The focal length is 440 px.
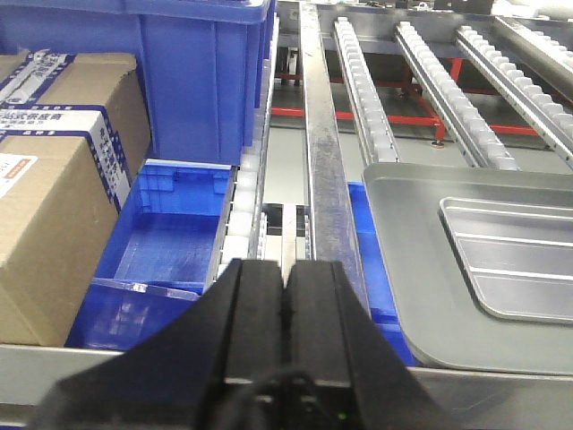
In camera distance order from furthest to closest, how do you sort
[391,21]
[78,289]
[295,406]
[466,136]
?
1. [391,21]
2. [466,136]
3. [78,289]
4. [295,406]

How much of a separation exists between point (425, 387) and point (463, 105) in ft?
1.64

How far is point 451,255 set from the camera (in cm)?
39.2

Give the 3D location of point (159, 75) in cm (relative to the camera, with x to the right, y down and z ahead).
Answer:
(-11.1, -11.4, 42.4)

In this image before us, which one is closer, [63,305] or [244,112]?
[63,305]

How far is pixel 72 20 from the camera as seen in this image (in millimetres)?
398

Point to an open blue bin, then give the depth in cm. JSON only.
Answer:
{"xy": [171, 242], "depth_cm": 105.6}

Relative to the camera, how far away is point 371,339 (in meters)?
0.09

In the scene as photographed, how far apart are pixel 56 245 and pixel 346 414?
0.849 ft

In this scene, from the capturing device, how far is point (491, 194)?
0.48 m

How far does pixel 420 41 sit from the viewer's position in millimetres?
969

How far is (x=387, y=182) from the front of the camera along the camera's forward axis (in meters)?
0.47

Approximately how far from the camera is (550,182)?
0.50 metres

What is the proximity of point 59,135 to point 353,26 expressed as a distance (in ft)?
2.94

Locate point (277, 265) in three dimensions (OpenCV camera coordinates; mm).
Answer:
(0, 18, 115)

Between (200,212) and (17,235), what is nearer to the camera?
(17,235)

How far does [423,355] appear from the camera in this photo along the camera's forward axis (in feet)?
1.00

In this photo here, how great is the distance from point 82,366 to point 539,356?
1.003 feet
